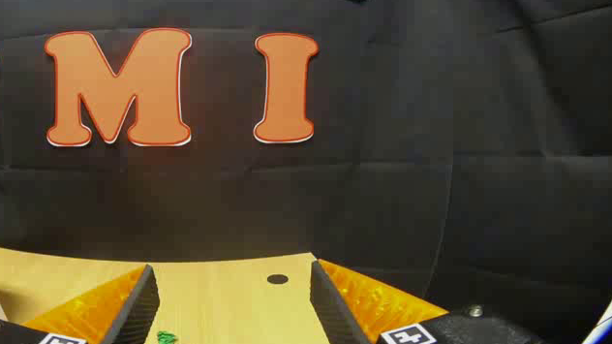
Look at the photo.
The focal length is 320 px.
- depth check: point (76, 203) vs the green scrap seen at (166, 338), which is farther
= point (76, 203)
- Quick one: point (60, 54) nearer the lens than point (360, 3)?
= yep
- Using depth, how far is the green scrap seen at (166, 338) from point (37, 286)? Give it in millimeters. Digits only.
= 353
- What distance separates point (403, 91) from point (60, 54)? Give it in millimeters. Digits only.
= 911
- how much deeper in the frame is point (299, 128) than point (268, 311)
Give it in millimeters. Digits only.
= 232
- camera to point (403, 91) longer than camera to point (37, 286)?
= yep
